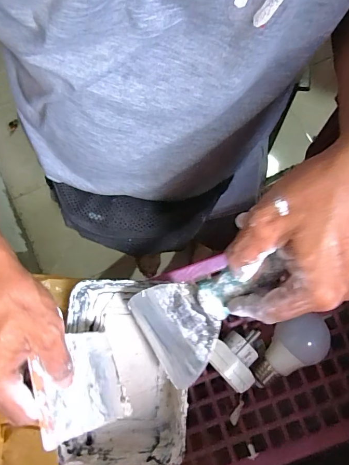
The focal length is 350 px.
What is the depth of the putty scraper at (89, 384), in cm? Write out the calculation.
Edges: (65, 333), (97, 428)
True size ~ 8.5 cm
Apparent size = sqrt((97 - 65)**2 + (428 - 333)**2) = 100 px
Distance from the camera = focal length * true size / apparent size = 350 * 8.5 / 100 = 29.8 cm
